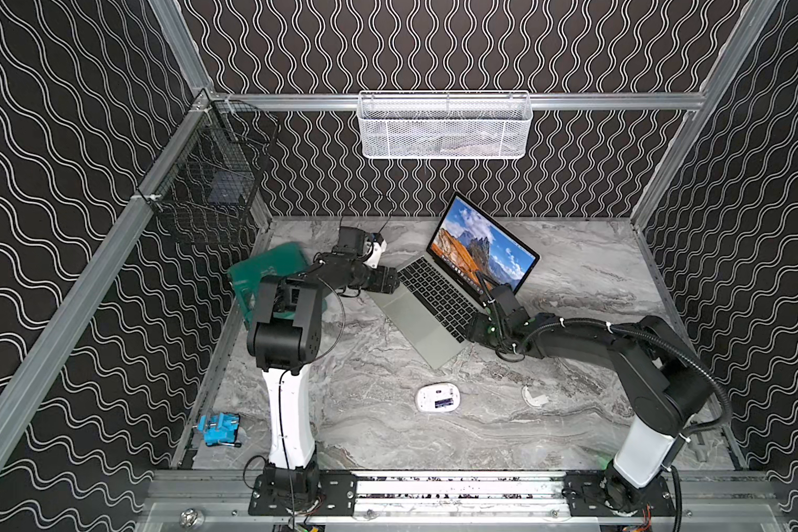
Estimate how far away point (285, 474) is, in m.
0.648
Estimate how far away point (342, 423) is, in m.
0.852
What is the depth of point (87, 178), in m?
0.619
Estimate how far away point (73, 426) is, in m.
0.599
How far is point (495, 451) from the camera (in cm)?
81.3
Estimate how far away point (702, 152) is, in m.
0.992
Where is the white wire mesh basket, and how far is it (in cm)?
(406, 124), 104.0 cm
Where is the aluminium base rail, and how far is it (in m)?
(371, 497), 0.768 m
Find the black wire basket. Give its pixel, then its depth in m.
(216, 173), 1.004 m
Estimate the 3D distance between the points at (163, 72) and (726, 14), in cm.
118.4
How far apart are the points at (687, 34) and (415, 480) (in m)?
1.109
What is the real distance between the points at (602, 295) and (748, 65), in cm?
59.7
